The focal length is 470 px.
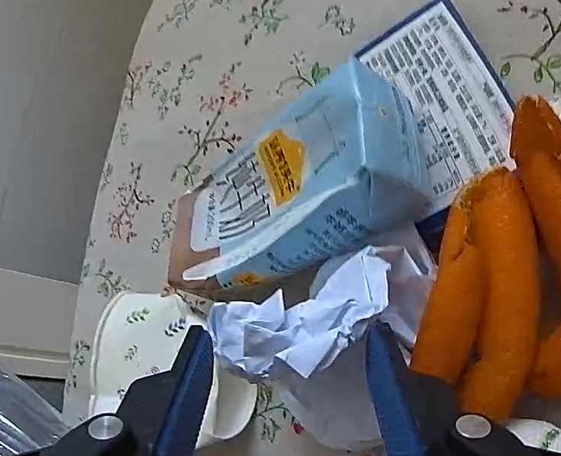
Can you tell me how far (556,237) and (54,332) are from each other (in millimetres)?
356

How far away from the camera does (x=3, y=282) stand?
0.34 m

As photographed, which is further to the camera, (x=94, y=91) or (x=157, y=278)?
(x=94, y=91)

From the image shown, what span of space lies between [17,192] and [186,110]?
0.29 metres

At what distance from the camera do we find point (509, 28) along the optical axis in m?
0.14

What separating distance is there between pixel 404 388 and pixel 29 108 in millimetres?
485

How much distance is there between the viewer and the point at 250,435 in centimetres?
17.8

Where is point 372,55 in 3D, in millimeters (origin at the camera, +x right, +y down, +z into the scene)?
(34, -64, 164)

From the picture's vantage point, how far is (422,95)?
15.0 centimetres

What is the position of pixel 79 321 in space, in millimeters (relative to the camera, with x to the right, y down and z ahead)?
(-133, 62, 284)

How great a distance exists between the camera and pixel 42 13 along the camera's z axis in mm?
442

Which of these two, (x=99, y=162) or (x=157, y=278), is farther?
(x=99, y=162)

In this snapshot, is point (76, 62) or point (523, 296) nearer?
point (523, 296)

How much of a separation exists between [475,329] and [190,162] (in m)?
0.17

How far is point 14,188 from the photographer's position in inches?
16.84

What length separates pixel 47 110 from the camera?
45.6 cm

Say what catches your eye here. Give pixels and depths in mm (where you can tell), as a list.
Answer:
- crumpled white paper [322,329]: 118 mm
- pale blue carton [300,193]

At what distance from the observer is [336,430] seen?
13.9cm
